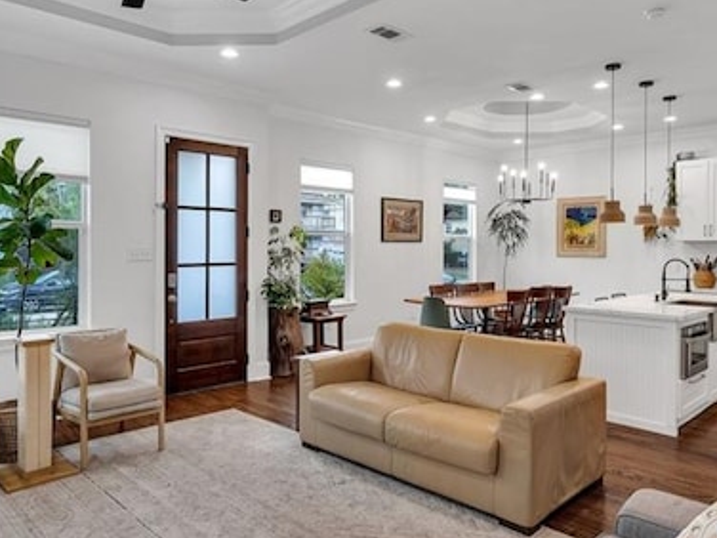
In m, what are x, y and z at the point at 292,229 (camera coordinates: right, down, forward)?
(-0.74, -0.45, 6.53)

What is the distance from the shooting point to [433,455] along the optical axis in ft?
10.3

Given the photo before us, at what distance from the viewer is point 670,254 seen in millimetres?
7696

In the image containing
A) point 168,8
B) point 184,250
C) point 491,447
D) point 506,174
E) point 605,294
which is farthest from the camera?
point 605,294

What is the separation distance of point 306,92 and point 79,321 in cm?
305

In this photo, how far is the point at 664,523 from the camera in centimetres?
180

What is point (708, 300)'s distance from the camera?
5704 mm

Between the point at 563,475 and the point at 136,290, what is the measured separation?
377 centimetres

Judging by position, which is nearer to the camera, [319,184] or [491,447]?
[491,447]

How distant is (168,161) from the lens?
17.4 feet

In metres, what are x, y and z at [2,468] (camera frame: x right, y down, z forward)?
(-2.21, 1.23, 3.64)

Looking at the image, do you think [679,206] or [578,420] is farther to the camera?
[679,206]

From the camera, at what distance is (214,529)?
9.57 feet

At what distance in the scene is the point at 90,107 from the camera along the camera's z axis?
4809 mm

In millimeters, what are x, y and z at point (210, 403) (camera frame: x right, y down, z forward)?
(-1309, 1180, 5179)

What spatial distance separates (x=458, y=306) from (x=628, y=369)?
172 cm

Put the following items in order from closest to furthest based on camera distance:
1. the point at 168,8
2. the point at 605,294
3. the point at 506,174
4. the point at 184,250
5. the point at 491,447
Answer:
1. the point at 491,447
2. the point at 168,8
3. the point at 184,250
4. the point at 506,174
5. the point at 605,294

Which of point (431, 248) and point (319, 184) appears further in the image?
point (431, 248)

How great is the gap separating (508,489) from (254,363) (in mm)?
3660

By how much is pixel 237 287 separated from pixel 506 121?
4.64 meters

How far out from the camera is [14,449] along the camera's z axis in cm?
371

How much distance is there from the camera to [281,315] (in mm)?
6190

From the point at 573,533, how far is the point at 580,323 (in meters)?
2.08
